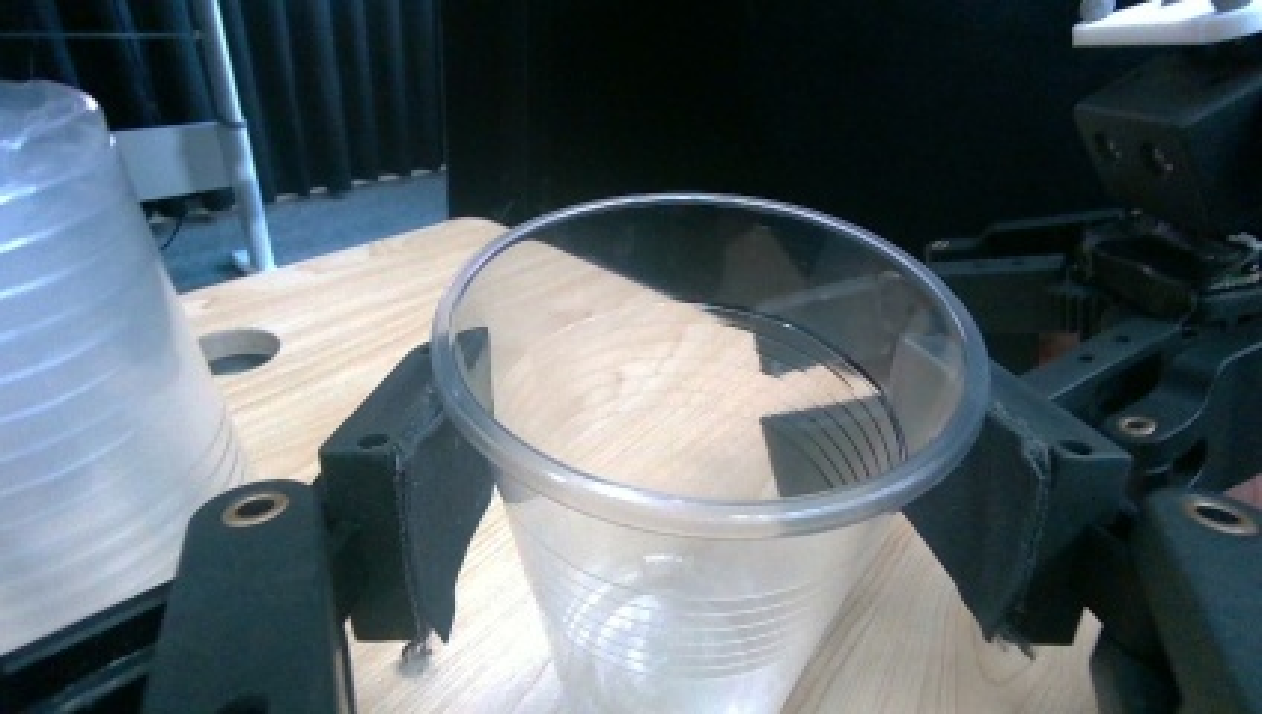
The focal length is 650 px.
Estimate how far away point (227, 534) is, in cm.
6.4
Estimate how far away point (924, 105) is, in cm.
97.3
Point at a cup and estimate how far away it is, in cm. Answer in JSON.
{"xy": [712, 373], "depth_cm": 14.3}
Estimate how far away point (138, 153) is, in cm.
138.3
